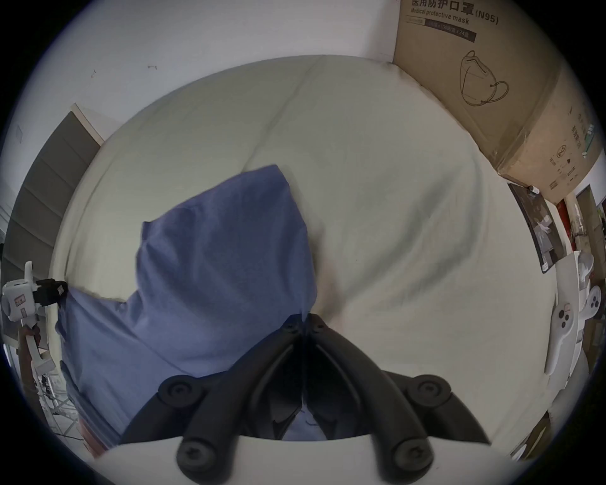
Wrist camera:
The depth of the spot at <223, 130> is 20.9 cm.
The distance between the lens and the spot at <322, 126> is 19.2 cm.
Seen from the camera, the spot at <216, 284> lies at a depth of 12.7 cm.
